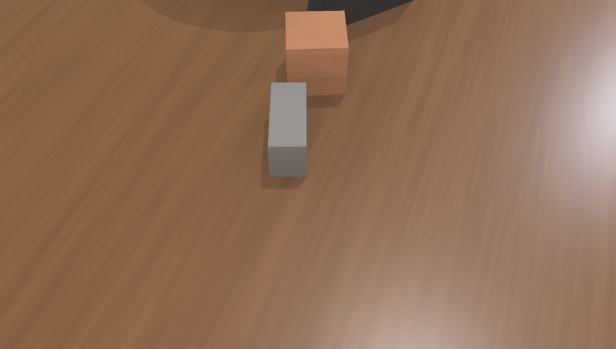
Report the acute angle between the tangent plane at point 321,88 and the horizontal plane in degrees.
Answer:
90
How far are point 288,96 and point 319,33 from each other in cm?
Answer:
4.2
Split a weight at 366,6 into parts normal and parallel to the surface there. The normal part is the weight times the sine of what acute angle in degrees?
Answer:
0
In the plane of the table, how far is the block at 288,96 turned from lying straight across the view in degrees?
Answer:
90
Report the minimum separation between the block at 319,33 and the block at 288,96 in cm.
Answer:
1.3
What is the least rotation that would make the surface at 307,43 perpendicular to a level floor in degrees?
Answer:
90
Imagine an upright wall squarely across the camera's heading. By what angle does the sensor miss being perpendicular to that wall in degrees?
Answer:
40
